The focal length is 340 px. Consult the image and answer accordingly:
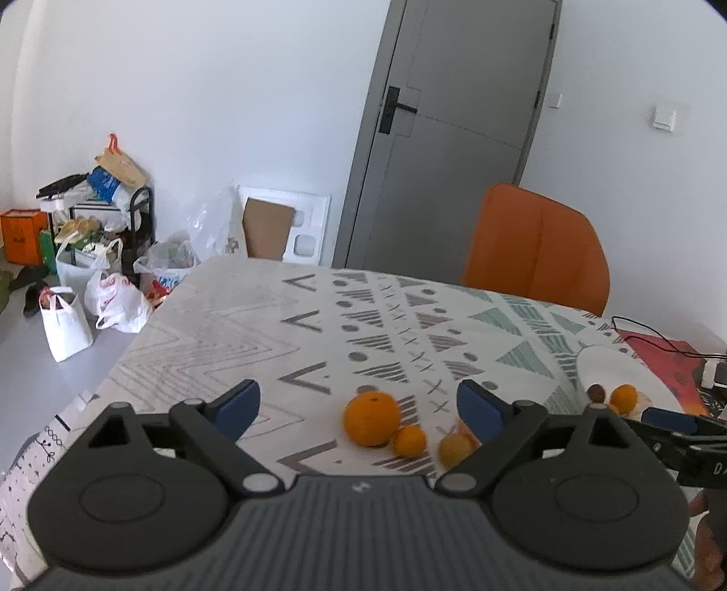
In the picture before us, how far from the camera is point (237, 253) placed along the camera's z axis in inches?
57.10

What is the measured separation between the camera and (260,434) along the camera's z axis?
223mm

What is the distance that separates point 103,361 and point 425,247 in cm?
163.3

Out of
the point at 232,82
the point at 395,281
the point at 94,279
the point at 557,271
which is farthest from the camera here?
the point at 232,82

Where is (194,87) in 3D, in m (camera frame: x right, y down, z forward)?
(-0.791, -1.029, 1.218)

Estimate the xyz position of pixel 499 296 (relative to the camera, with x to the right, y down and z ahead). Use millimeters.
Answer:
(224, -13, 517)

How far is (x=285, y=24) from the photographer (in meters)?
1.120

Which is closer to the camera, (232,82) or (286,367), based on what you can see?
(286,367)

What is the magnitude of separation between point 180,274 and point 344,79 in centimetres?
115.8

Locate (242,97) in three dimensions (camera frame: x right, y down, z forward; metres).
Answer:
(-0.553, -0.963, 1.288)

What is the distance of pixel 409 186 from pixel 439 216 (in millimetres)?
233

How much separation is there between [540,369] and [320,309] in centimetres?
27.2

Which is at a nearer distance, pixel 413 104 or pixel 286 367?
pixel 286 367

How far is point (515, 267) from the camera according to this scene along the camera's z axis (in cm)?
75.4

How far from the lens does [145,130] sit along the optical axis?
4.189ft

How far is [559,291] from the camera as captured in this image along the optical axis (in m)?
0.794

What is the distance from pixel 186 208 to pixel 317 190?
68.3cm

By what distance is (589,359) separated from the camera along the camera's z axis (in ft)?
1.151

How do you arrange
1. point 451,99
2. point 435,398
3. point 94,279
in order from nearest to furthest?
point 435,398
point 94,279
point 451,99

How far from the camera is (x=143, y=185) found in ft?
4.357

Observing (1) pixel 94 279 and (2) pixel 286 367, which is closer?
(2) pixel 286 367

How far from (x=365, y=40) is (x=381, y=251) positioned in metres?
1.089

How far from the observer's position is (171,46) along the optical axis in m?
1.073
